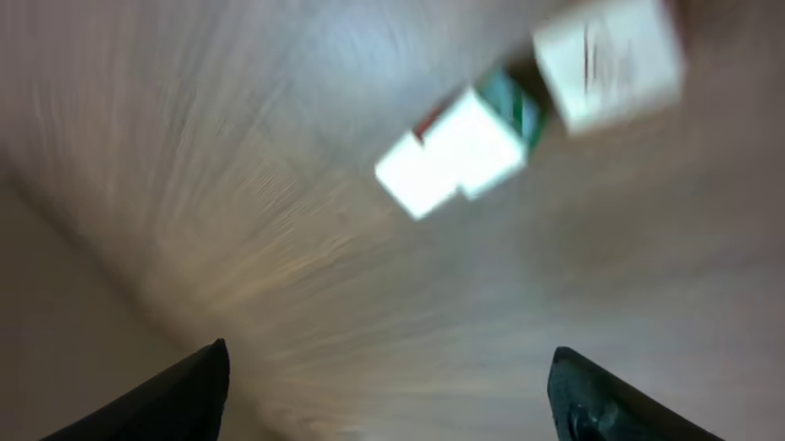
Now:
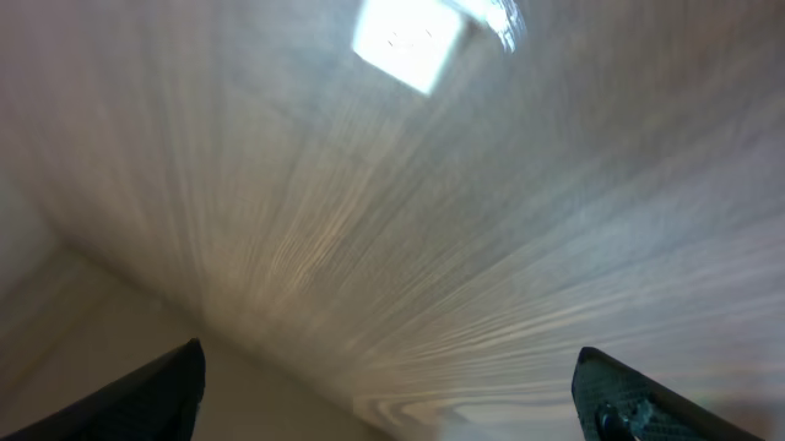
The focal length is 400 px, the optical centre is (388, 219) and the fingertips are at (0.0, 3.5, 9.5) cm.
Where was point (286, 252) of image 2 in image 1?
[247, 268]
